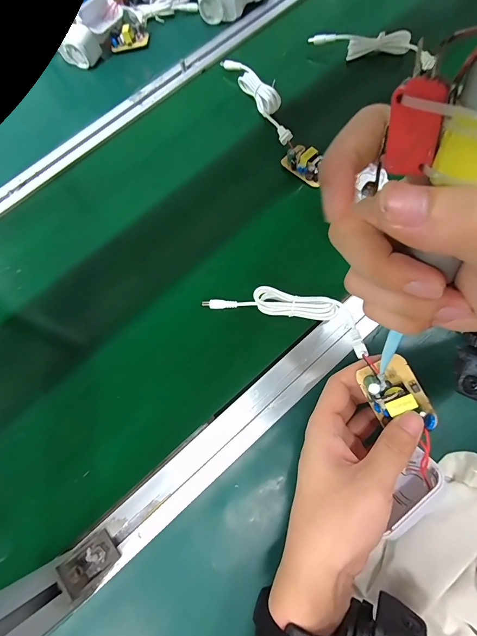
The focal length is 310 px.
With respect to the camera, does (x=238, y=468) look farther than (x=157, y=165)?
No

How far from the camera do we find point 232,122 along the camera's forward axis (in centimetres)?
47.1

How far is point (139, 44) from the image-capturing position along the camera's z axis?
52.2cm

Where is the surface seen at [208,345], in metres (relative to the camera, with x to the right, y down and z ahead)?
(-0.050, 0.048, 0.535)

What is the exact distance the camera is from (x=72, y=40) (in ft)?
1.608

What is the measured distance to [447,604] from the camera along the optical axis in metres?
0.208

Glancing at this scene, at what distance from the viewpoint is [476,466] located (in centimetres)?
24.4

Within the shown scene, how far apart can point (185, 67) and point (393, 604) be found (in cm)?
66.4

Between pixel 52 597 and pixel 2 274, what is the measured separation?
0.389 meters

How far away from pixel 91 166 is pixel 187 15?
12.87 inches

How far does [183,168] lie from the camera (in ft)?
1.649

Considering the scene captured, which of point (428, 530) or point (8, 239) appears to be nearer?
point (428, 530)

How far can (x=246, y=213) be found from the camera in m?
0.510

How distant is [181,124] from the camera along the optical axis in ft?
1.566

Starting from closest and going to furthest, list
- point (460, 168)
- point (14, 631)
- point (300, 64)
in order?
point (460, 168), point (14, 631), point (300, 64)

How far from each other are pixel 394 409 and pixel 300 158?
0.998 ft

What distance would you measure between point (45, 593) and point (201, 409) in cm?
28.2

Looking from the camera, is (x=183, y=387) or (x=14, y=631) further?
(x=183, y=387)

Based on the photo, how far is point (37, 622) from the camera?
0.217 m

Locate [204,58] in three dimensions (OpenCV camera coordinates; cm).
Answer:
(-5.4, -40.2, 48.9)

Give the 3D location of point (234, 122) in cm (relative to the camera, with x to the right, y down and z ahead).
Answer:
(-0.6, -29.3, 47.0)

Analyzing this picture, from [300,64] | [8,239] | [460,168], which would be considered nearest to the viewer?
[460,168]

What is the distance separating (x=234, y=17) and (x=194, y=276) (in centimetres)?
41.9
